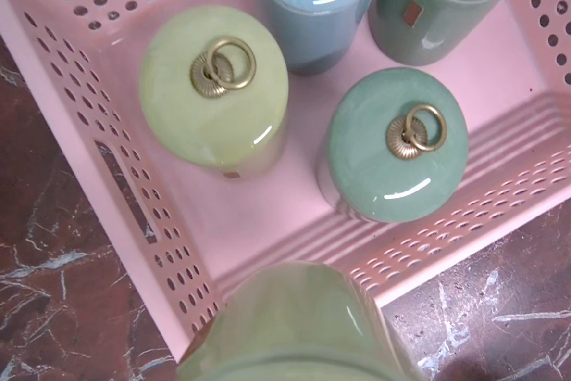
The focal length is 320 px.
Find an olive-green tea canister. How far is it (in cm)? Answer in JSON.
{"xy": [215, 68], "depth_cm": 16.0}
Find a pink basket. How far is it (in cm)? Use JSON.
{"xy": [80, 4], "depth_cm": 21.0}
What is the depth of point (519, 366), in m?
0.28
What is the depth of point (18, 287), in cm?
26.0
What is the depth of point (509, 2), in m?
0.26
